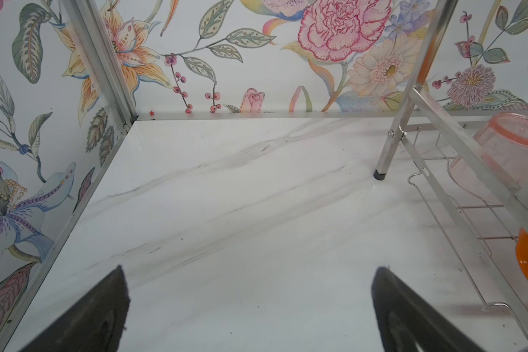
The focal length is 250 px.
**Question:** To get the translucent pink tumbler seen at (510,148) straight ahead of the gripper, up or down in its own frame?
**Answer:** Down

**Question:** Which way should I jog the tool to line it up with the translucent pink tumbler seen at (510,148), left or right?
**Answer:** Right

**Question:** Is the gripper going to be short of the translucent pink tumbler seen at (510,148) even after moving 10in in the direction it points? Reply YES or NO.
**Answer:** NO

